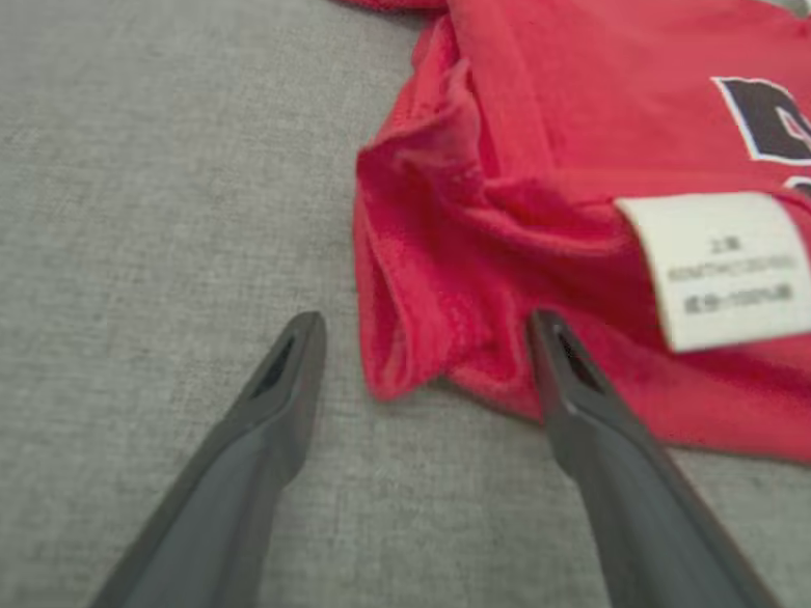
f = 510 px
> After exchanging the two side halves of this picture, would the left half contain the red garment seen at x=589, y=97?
yes
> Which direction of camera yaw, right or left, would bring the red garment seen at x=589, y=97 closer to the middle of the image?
right
